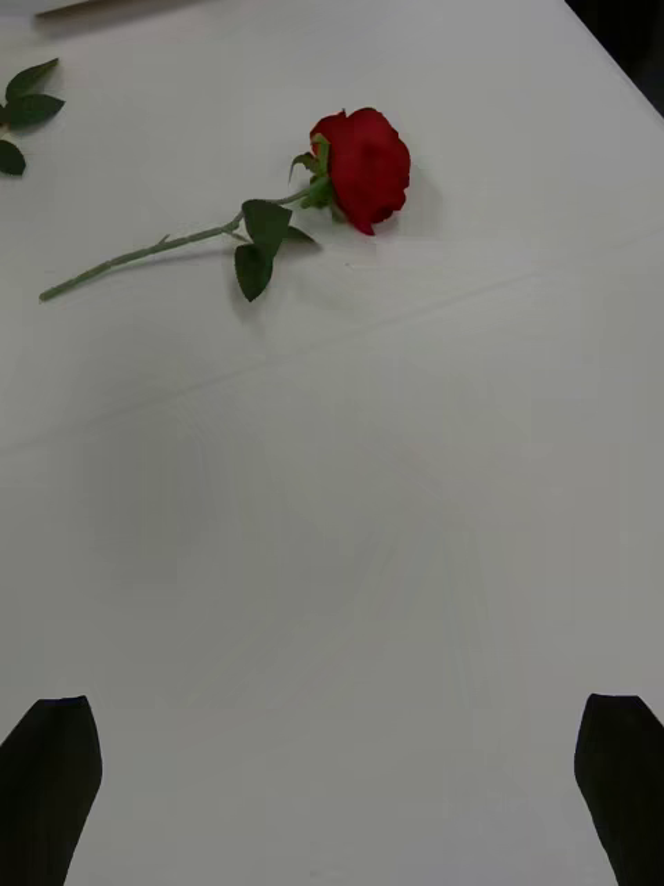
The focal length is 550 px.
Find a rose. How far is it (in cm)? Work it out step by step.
Position in the image: (367, 168)
Edge pixels: (332, 182), (408, 152)
Size in the image = sqrt((408 - 332)^2 + (182 - 152)^2) = 82 px
True size ≈ 6.2 cm
Depth = focal length * true size / size in the image = 550 * 6.2 / 82 = 41.6 cm
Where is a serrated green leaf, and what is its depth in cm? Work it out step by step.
Position in the image: (252, 269)
Edge pixels: (253, 245), (253, 299)
Size in the image = 299 - 245 = 54 px
True size ≈ 4.1 cm
Depth = focal length * true size / size in the image = 550 * 4.1 / 54 = 41.8 cm
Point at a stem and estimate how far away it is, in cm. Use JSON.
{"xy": [228, 229], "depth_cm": 45.2}
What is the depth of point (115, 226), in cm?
46.1
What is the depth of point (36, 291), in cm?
44.1
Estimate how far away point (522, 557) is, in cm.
34.4
